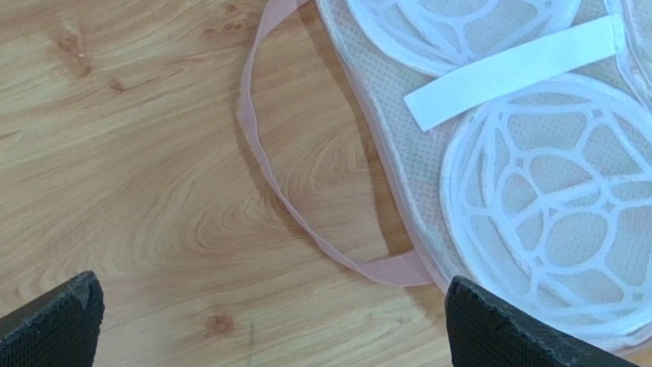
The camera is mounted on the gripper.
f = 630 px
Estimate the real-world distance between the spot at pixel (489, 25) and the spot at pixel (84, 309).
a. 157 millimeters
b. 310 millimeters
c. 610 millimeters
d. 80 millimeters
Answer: b
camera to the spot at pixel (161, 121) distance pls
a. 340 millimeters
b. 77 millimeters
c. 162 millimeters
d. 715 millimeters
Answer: a
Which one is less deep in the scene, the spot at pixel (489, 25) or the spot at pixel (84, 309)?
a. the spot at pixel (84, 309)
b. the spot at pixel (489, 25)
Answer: a
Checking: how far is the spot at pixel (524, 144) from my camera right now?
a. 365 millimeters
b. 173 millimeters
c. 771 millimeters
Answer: a
